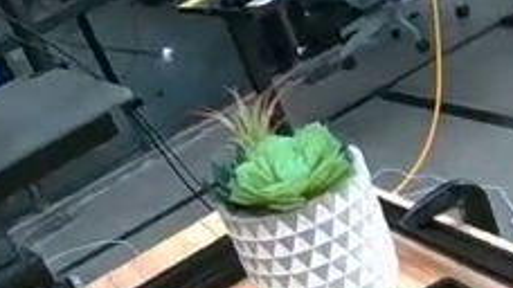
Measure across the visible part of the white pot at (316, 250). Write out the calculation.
Physical span ≈ 12.5 cm
Edges: (253, 283), (386, 221)
Span in pixels = √((386 − 253)² + (283 − 221)²) = 147 px
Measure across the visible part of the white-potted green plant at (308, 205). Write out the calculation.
Physical span ≈ 12.6 cm
Edges: (229, 237), (369, 181)
Span in pixels = √((369 − 229)² + (237 − 181)²) = 151 px
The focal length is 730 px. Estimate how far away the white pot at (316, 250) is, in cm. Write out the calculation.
Distance = focal length × physical span / span in pixels = 730 × 12.5 / 147 = 62.1 cm
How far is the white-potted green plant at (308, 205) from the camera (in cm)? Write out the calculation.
Distance = focal length × physical span / span in pixels = 730 × 12.6 / 151 = 60.9 cm
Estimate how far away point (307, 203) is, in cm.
58.3
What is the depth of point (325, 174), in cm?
59.0
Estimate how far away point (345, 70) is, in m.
3.904
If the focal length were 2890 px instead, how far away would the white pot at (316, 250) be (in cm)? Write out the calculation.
Distance = focal length × physical span / span in pixels = 2890 × 12.5 / 147 = 245.7 cm
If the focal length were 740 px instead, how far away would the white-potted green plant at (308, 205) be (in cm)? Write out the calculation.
Distance = focal length × physical span / span in pixels = 740 × 12.6 / 151 = 61.7 cm
